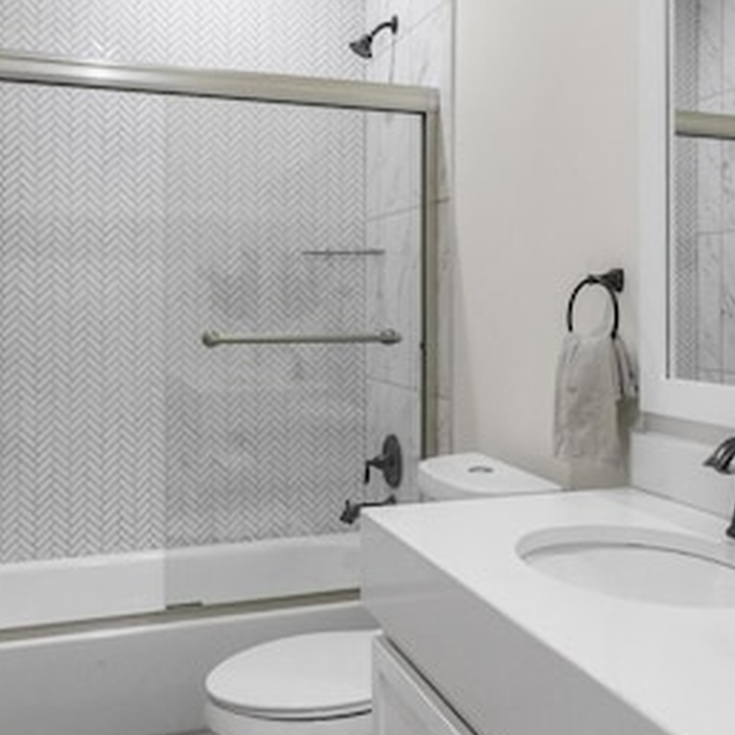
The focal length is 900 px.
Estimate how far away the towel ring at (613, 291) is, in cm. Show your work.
Edges: (612, 267), (612, 339)
True size: about 13.2 cm
Size in the image = 339 - 267 = 72 px
Distance from the camera = focal length * true size / size in the image = 900 * 13.2 / 72 = 165.0 cm
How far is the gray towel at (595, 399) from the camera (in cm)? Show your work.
Edges: (598, 334), (594, 466)
True size: about 23.4 cm
Size in the image = sqrt((598 - 594)^2 + (466 - 334)^2) = 132 px
Distance from the camera = focal length * true size / size in the image = 900 * 23.4 / 132 = 159.5 cm
